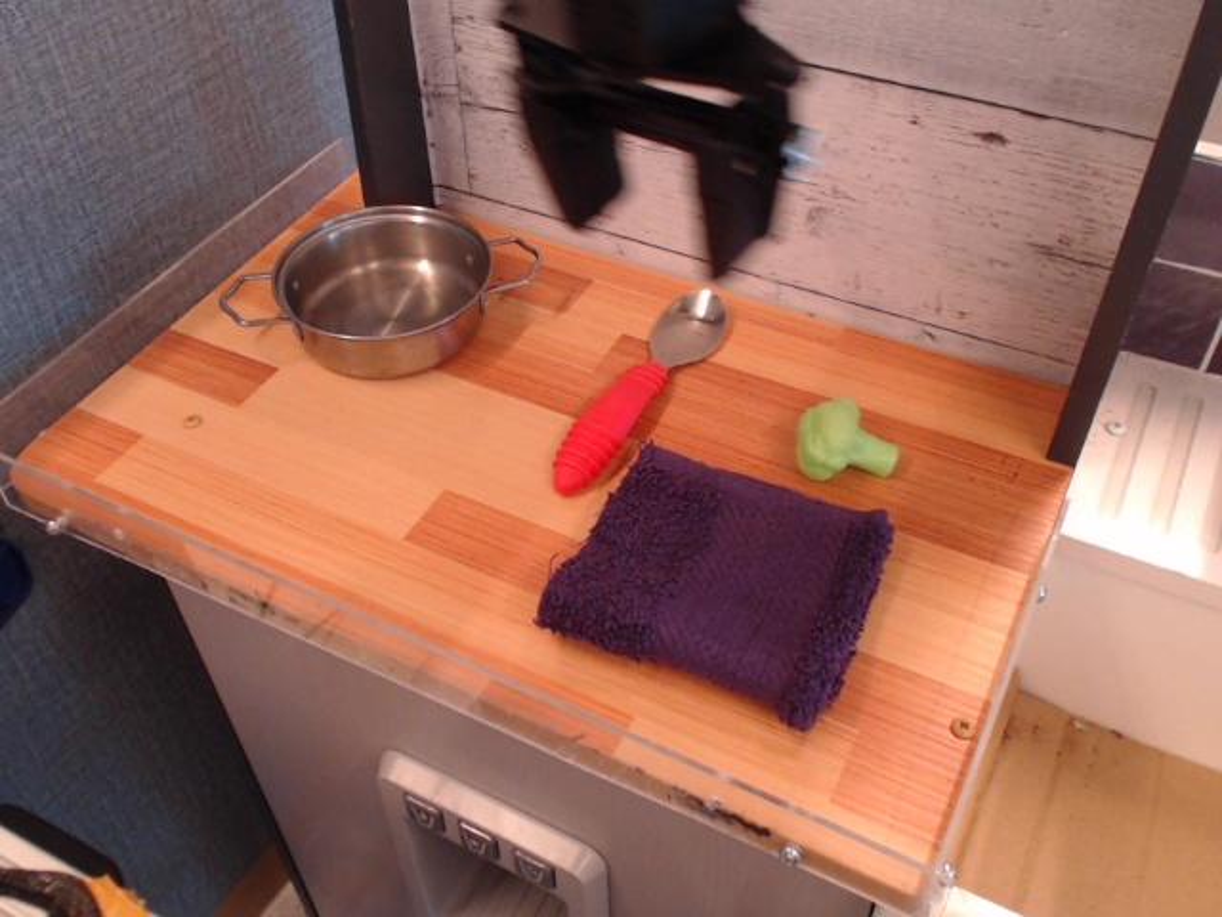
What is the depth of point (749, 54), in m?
0.293
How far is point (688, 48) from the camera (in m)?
0.301
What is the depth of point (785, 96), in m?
0.283
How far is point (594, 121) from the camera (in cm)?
33.8
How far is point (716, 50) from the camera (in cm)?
29.8
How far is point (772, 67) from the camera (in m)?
0.287
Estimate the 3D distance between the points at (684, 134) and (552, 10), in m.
0.055
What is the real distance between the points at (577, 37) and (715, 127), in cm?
4.3
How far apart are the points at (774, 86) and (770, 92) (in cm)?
0.2
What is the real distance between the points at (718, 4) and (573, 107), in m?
0.054
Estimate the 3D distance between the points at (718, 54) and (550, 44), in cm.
5.0
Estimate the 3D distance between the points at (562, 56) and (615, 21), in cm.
2.9
